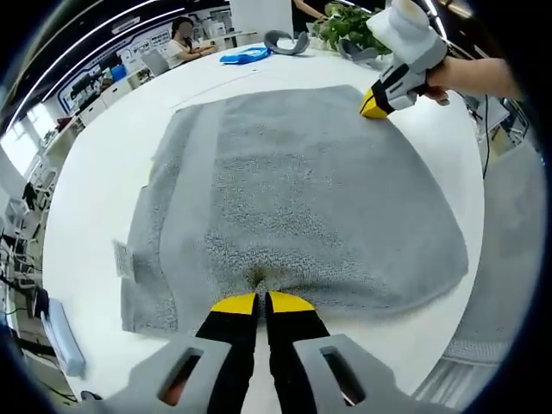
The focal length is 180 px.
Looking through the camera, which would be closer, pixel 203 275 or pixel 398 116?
pixel 203 275

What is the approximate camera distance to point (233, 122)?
215mm

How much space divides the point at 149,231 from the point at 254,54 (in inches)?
24.21

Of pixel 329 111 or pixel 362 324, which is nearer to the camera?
pixel 362 324

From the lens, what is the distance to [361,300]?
0.340ft

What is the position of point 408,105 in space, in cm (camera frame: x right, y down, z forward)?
(17.1, -12.7, 14.5)

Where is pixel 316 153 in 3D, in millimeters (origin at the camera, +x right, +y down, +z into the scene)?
(49, -57, 175)

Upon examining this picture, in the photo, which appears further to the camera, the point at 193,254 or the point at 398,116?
the point at 398,116

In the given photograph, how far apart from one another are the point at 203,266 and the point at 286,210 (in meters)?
0.076

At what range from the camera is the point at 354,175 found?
0.514ft

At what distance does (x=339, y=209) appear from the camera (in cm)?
13.9

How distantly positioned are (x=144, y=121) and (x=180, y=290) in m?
0.381

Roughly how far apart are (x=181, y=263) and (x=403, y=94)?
0.946 ft

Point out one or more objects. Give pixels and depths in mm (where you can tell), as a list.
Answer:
- round white table [96,190]
- green plant [345,26]
- person [182,39]
- grey towel [302,199]: 147 mm
- small white label [123,259]: 124 mm

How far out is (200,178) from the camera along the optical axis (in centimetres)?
17.0

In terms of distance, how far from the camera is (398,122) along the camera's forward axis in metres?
0.230

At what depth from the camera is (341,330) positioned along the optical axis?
0.336 feet

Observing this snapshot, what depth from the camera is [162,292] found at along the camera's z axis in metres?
0.118
